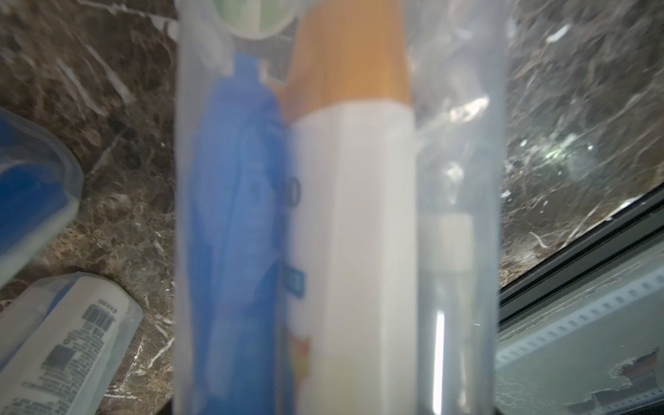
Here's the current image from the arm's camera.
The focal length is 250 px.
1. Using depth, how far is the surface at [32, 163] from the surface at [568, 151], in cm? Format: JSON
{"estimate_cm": 28.1}
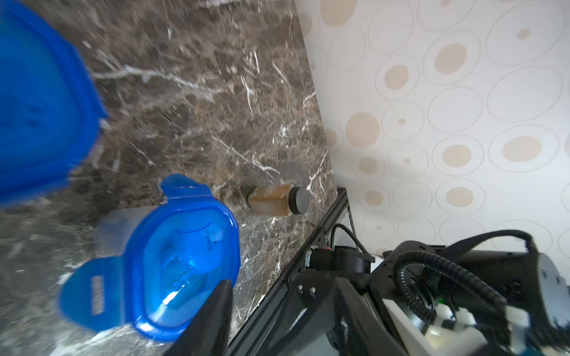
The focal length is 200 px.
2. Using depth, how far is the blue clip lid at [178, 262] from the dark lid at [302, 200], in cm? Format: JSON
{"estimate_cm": 21.3}
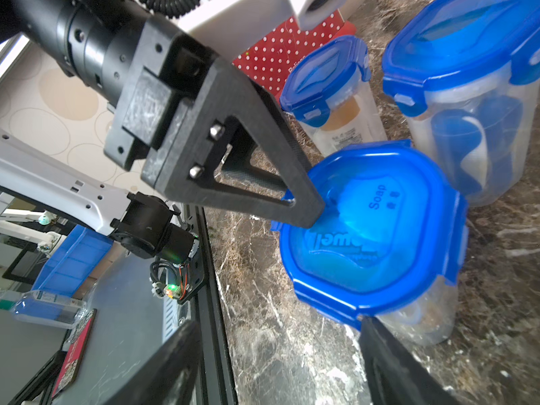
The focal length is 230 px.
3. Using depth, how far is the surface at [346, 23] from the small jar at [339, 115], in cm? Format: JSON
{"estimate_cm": 38.5}
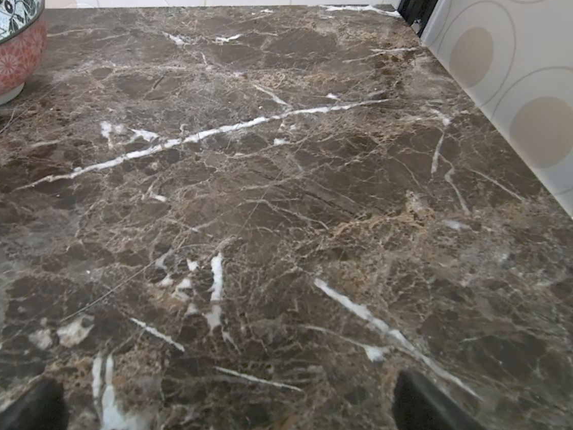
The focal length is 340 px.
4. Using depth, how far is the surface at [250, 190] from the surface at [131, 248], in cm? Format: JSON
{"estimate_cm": 8.1}
